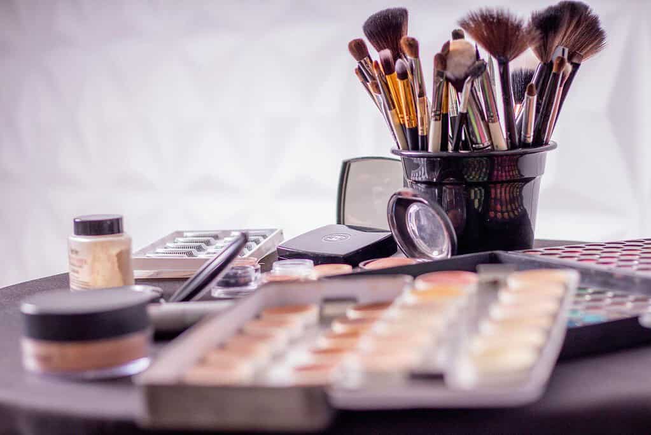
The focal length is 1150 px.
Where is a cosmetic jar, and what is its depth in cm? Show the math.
Pixel: (86, 332)
Endpoints: (23, 335), (150, 331)
Size in pixels = sqrt((150 - 23)**2 + (335 - 331)**2) = 127 px
Physical size ~ 7.0 cm
Distance = focal length * physical size / size in pixels = 1150 * 7.0 / 127 = 63.4 cm
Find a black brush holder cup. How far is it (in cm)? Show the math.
Pixel: (482, 193)
Endpoints: (392, 151), (536, 211)
Size in pixels = sqrt((536 - 392)**2 + (211 - 151)**2) = 156 px
Physical size ~ 11.6 cm
Distance = focal length * physical size / size in pixels = 1150 * 11.6 / 156 = 85.5 cm
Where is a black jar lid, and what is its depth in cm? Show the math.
Pixel: (84, 314)
Endpoints: (23, 318), (146, 311)
Size in pixels = sqrt((146 - 23)**2 + (318 - 311)**2) = 123 px
Physical size ~ 6.8 cm
Distance = focal length * physical size / size in pixels = 1150 * 6.8 / 123 = 63.6 cm
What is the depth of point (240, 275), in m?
0.829
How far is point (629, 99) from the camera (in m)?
1.184
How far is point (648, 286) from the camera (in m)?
0.706
